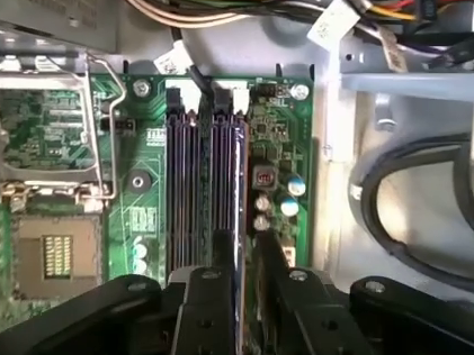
Is the small white tag at 337,21 too wide relative to a 30 mm gripper opening? Answer yes or no.
Answer:
No
Assuming the camera doesn't move, which way should the small white tag at 337,21 be pushed sideways so it sits in the horizontal centre of the image?
Answer:
left
